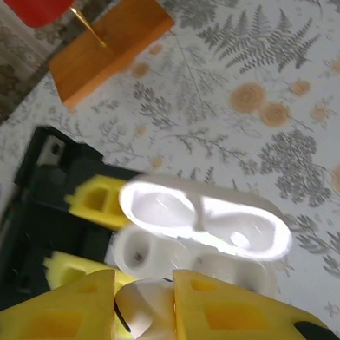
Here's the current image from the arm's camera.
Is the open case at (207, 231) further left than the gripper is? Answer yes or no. no
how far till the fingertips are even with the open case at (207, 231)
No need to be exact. Looks like 3 centimetres.
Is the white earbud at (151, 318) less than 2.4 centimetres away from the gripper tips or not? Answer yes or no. yes
